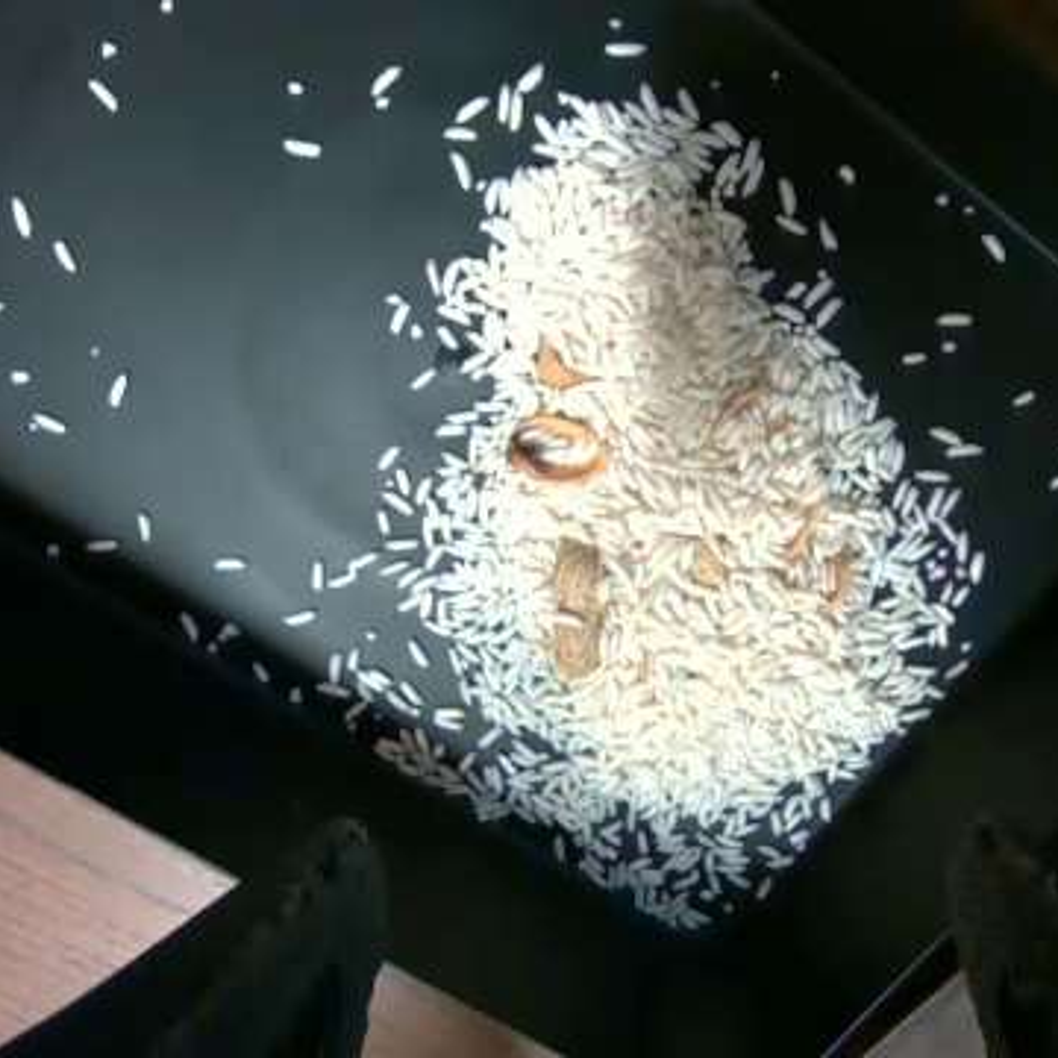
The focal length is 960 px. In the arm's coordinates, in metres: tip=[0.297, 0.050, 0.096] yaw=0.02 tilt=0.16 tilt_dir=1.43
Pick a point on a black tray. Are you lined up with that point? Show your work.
Black tray: pixel (218, 304)
Where the gripper would land: (643, 553)
Error right in the picture: about -0.080 m
Error up in the picture: about 0.048 m
Picture right, in the arm's axes = (cos(yaw), sin(yaw)) = (cos(0.02), sin(0.02)) = (1.000, 0.020)
Picture up, in the arm's axes = (-sin(yaw), cos(yaw)) = (-0.020, 1.000)
Move = error right * picture right + error up * picture up = -0.080 * (1.000, 0.020) + 0.048 * (-0.020, 1.000) = (-0.081, 0.046) m
New position = tip + move = (0.297, 0.050) + (-0.081, 0.046) = (0.216, 0.096) m
Distance to move = sqrt((-0.081)^2 + 0.046^2) = 0.093 m
Lined up (within 0.02 m)? 0.093 >= 0.02, so no
